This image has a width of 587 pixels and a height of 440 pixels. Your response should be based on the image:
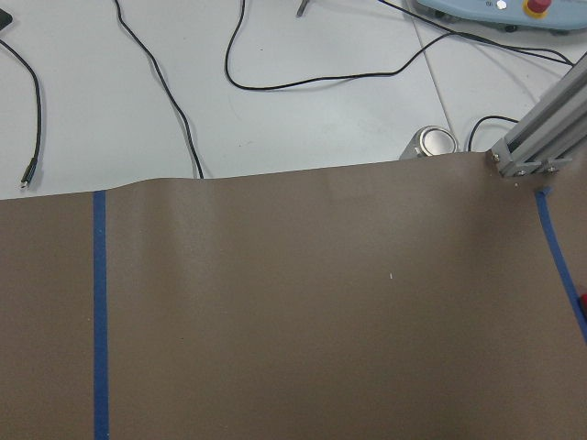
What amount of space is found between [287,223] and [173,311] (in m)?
0.12

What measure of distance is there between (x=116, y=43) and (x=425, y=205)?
447mm

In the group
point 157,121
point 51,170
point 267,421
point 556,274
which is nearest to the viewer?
point 267,421

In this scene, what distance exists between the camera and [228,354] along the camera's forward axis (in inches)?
13.00

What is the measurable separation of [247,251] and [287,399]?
12.1 cm

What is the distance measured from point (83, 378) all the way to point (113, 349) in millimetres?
27

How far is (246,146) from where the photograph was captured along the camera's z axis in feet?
1.71

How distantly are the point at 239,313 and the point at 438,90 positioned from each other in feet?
1.40

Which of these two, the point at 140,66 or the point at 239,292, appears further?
the point at 140,66

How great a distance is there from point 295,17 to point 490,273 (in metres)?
0.44

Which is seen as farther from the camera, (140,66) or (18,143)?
(140,66)

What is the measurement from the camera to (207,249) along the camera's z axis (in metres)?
0.36

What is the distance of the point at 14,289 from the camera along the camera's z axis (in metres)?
0.33

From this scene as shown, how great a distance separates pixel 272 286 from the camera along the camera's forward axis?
0.35 metres

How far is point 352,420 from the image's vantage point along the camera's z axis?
1.057ft

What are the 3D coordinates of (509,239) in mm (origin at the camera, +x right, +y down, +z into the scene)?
(198, 16, 390)

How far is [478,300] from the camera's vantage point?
14.43 inches

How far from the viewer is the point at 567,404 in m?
0.34

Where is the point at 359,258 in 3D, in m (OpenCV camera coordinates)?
(0.057, 0.031, 0.369)

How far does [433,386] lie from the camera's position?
0.34 m

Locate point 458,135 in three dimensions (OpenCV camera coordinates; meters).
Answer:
(0.216, -0.114, 0.559)

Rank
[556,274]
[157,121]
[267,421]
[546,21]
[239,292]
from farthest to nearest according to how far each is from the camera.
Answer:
[546,21]
[157,121]
[556,274]
[239,292]
[267,421]

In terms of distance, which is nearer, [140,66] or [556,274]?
[556,274]
